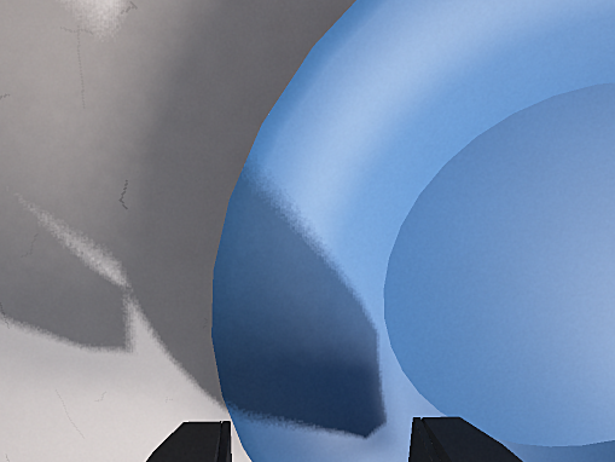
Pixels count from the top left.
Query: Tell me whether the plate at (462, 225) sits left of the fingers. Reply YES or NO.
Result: NO.
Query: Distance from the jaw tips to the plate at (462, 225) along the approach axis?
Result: 1.0 centimeters.
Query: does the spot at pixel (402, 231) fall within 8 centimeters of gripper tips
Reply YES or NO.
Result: YES.
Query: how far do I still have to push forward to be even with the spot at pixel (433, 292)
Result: 1.1 centimeters.
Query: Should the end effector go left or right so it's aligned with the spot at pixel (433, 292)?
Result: Right.
